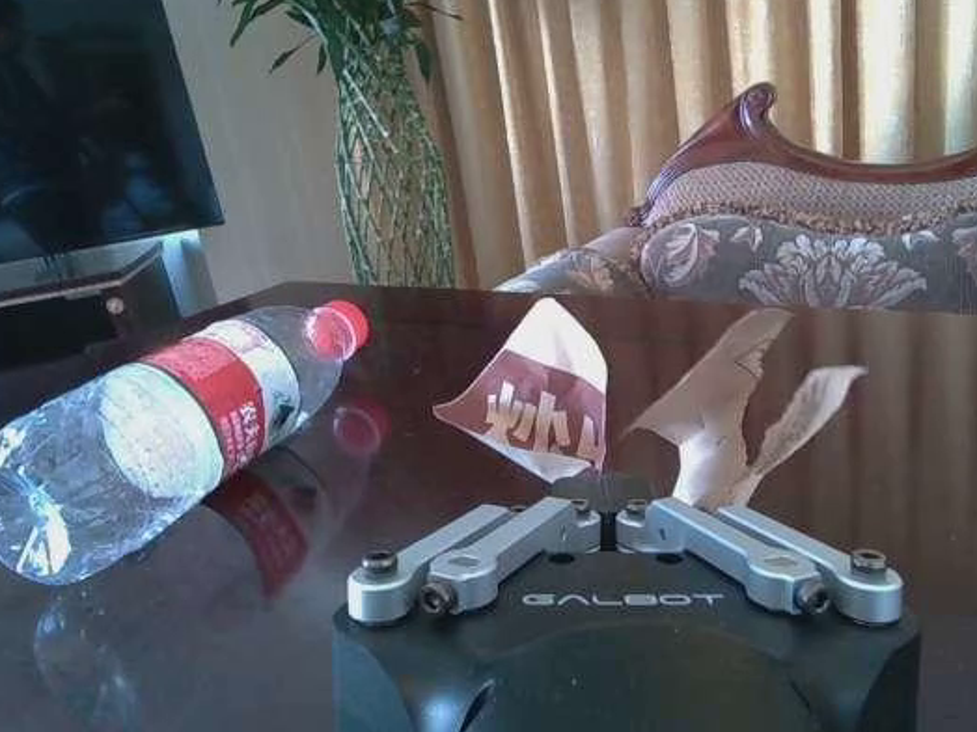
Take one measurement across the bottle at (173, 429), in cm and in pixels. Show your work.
Physical span ≈ 6.1 cm
Endpoints: (136, 362), (208, 492)
Span in pixels = √((208 - 136)² + (492 - 362)²) = 149 px
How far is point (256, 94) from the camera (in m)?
2.564
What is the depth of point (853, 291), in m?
1.290
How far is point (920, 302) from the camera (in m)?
1.230
